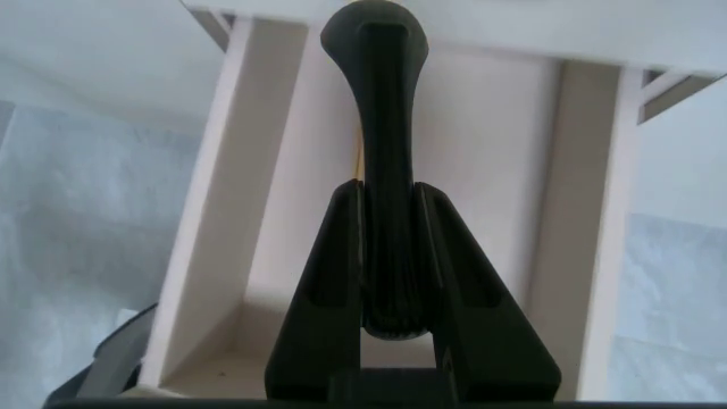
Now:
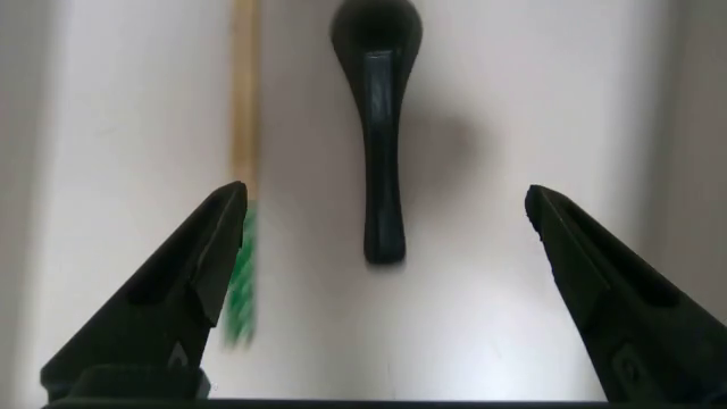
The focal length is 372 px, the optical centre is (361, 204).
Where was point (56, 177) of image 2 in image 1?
[274, 192]
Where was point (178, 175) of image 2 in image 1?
[325, 195]
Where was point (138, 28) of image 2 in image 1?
[317, 132]
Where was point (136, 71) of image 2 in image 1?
[314, 149]
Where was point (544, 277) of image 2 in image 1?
[494, 258]
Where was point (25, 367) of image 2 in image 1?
[251, 274]
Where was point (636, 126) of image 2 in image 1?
[539, 188]
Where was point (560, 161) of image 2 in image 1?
[503, 202]
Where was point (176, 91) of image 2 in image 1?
[329, 158]
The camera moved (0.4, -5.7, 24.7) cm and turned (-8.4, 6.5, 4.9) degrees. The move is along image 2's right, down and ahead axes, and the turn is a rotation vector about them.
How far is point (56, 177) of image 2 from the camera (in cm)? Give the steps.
Match in image 1: (274, 192)
Lens distortion: small
Corrected for the turn = (274, 192) rotated by (8.4, -6.5, -4.9) degrees = (223, 145)
Shift in x = 223 - 56 = 167 px
Pixels from centre = 223 - 361 = -138 px
Depth = (focal length * move right - pixels from centre * move ahead) / shift = (372 * 0.4 - (-138) * 24.7) / 167 = (148.8 - (-3408.6)) / 167 = 3557.4 / 167 = 21.3 cm
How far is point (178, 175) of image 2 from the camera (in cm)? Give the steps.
Match in image 1: (325, 195)
Lens distortion: small
Corrected for the turn = (325, 195) rotated by (8.4, -6.5, -4.9) degrees = (278, 144)
Shift in x = 278 - 178 = 100 px
Pixels from centre = 278 - 361 = -83 px
Depth = (focal length * move right - pixels from centre * move ahead) / shift = (372 * 0.4 - (-83) * 24.7) / 100 = (148.8 - (-2050.1)) / 100 = 2198.9 / 100 = 22.0 cm
